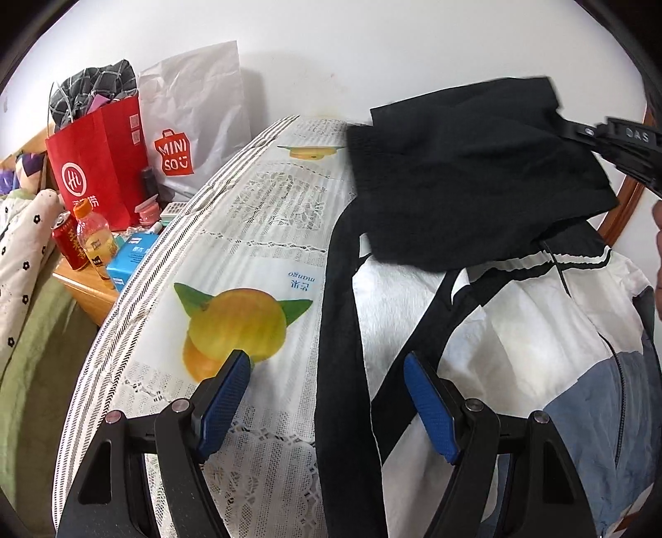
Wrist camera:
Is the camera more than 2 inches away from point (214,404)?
Yep.

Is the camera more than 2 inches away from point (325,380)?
Yep.

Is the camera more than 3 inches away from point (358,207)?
Yep.

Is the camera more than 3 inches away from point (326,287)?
Yep.

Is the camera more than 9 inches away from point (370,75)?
Yep.

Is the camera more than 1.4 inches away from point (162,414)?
Yep.

